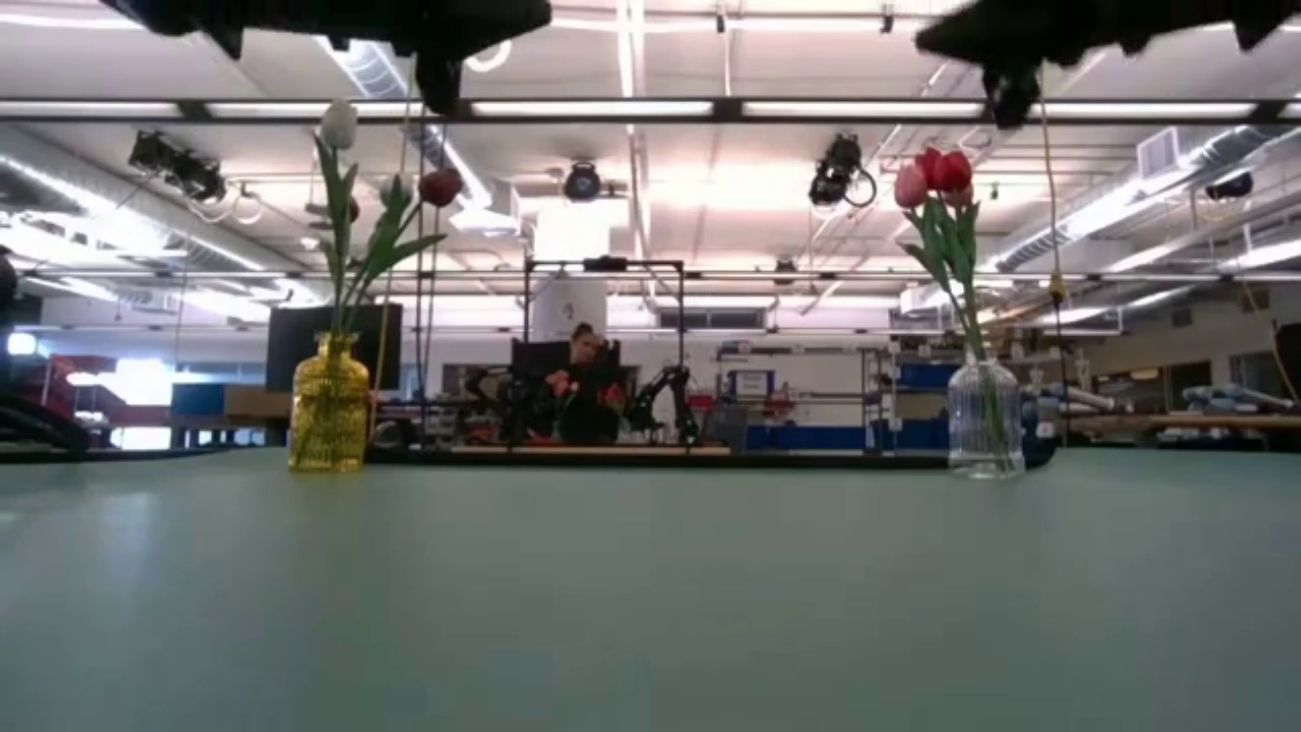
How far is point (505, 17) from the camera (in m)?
0.441
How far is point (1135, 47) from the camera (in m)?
0.440
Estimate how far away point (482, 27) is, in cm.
45.1
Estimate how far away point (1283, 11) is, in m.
0.400
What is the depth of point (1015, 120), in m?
0.498
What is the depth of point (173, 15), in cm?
43.3
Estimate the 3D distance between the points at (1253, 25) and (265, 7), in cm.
62.6
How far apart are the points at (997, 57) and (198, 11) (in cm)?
51.0
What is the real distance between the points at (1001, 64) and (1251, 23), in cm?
14.9
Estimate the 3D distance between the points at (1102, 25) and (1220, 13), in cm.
7.7
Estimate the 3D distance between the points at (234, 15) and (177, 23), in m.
0.048
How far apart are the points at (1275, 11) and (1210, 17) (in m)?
0.031
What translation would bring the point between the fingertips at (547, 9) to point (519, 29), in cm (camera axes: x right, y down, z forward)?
-2.0, 1.3, 0.2
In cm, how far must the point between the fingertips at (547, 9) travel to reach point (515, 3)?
2.4
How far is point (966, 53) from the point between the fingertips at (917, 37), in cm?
3.4
